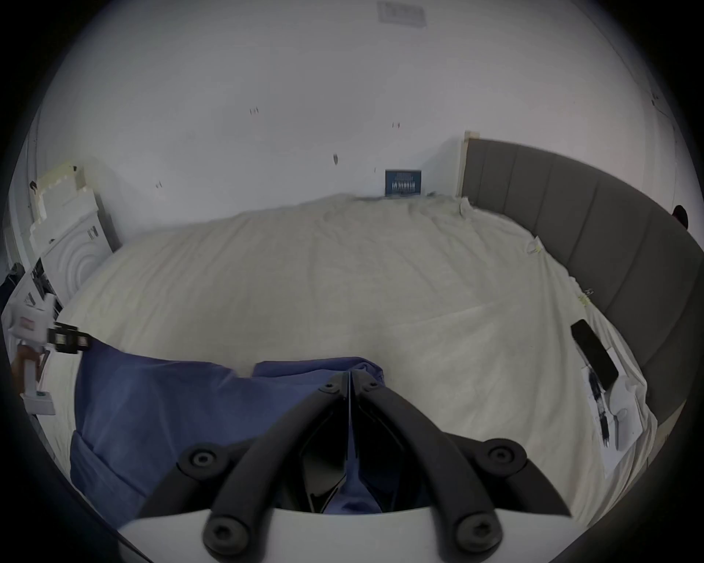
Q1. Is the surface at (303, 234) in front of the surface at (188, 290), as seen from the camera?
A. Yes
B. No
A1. B.

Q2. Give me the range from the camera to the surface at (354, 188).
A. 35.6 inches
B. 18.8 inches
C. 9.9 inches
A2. A.

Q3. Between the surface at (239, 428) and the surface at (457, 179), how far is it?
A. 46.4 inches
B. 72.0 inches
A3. A.

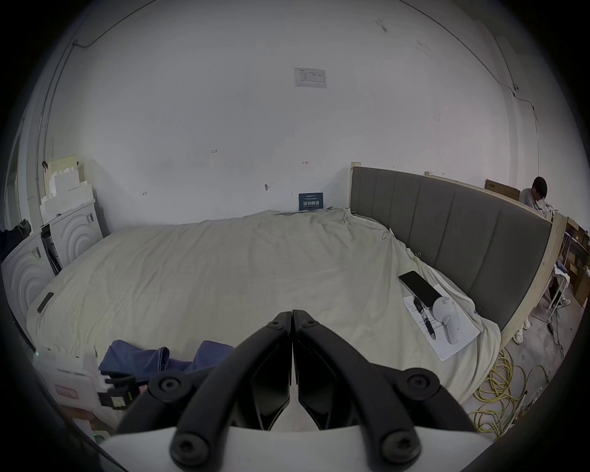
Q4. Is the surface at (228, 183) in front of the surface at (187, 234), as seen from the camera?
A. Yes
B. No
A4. B.

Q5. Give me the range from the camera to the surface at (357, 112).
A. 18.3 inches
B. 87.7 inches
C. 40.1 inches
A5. C.

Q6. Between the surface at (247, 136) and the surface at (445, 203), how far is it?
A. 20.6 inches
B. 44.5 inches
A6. B.

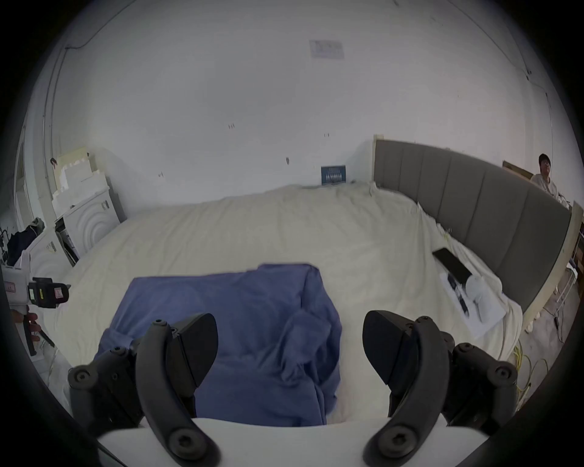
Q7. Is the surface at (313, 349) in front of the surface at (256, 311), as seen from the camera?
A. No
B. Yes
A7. B.

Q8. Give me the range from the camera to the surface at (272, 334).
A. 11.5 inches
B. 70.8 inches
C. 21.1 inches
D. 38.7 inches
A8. A.

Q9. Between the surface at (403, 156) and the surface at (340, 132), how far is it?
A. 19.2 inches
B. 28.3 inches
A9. A.

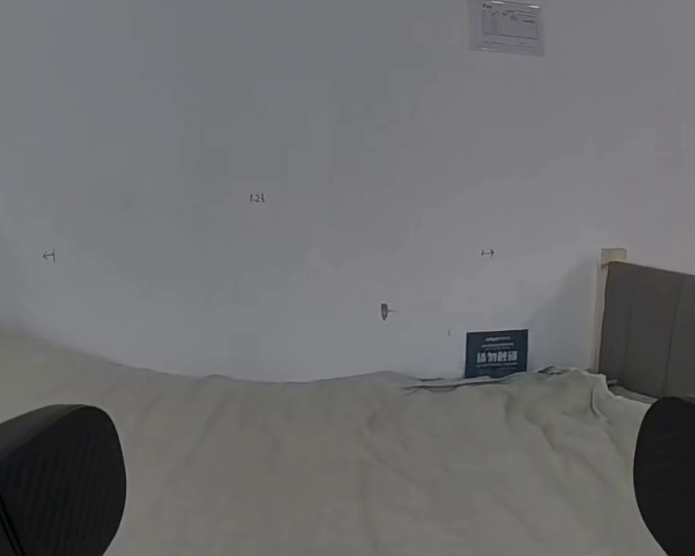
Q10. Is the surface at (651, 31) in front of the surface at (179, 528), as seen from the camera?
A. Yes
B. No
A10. B.

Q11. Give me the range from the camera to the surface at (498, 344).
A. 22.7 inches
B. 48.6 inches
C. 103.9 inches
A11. B.

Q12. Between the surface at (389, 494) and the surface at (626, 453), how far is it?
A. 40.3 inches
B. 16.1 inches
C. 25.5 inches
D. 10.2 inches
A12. B.

